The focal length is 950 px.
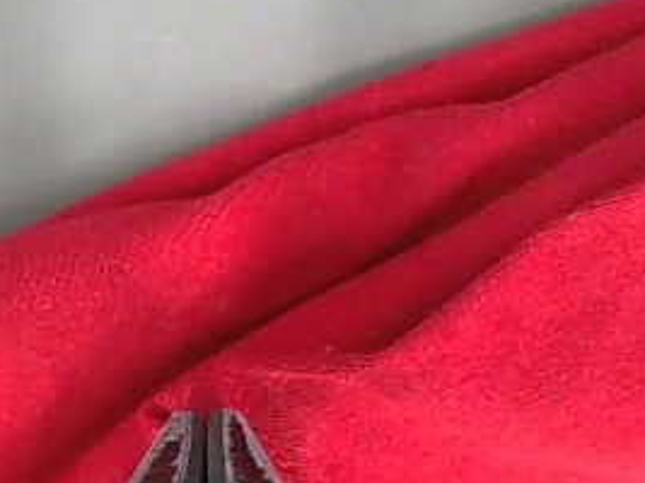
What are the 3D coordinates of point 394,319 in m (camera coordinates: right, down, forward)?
(0.012, 0.013, 0.157)

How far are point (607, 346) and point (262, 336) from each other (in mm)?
56

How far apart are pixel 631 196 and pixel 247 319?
0.064 metres

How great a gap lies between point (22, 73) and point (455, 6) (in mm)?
73

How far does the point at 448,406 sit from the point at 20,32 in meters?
0.090

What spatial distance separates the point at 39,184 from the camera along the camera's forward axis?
0.155 meters

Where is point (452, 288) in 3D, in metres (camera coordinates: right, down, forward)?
(0.021, 0.008, 0.157)

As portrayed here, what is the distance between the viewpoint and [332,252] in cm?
15.7

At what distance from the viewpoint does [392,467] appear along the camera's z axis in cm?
16.0

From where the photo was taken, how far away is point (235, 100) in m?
0.160

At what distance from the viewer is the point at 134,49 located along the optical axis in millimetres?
151

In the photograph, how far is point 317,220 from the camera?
154 millimetres

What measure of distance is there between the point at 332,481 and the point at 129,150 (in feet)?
0.214

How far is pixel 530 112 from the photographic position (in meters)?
0.158

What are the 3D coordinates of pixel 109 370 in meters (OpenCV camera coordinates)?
(-0.036, 0.022, 0.155)

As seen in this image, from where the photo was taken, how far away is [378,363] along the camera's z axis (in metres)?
0.152

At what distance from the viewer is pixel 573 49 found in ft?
0.555

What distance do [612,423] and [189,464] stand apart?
7.8cm
